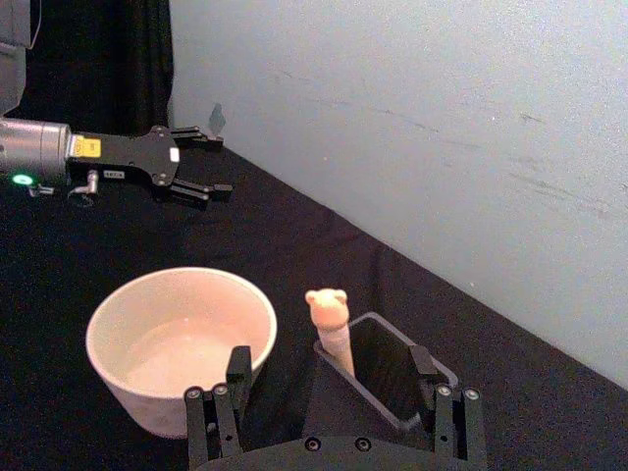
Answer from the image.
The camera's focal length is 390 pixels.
Along the camera's viewing axis, point (144, 89) is 91.1cm out.
In camera coordinates, point (548, 445) has a depth of 31.8cm.
The depth of point (539, 286) exceeds that of point (544, 432) by 10.4cm.
The direct distance between point (267, 283) and point (278, 287) works out to 1.5cm.
In the real scene, point (539, 286) and point (381, 274) are separated by 18.0cm, point to point.
